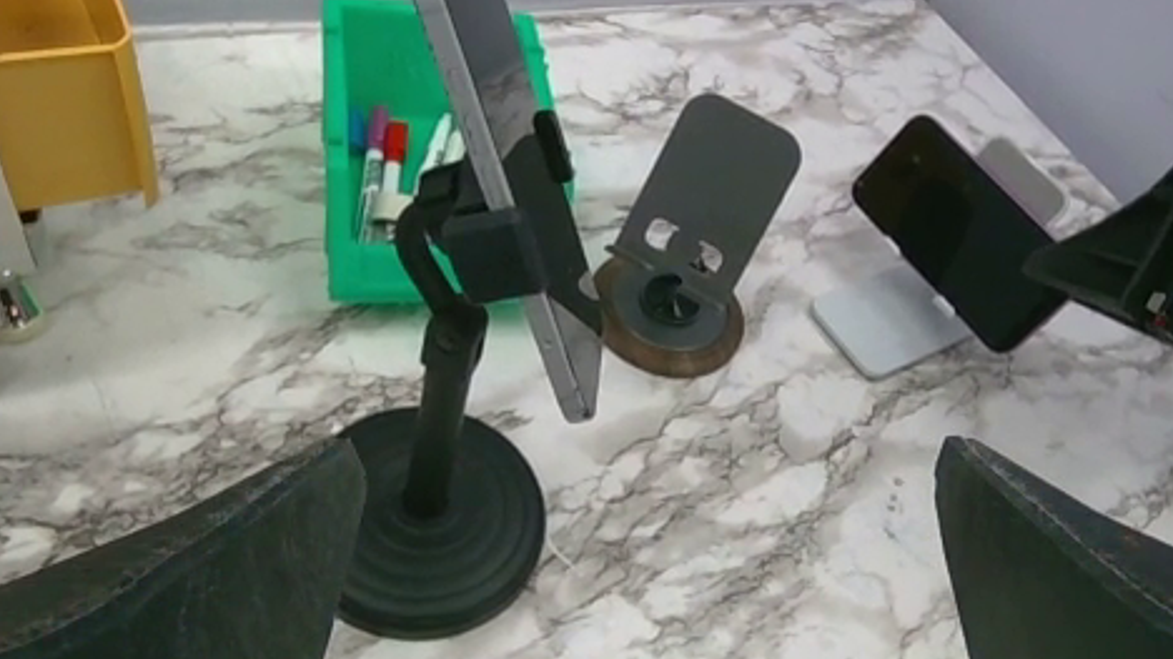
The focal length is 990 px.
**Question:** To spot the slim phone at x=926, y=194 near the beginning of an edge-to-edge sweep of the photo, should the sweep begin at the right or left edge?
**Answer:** right

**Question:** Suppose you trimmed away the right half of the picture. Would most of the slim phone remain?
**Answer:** no

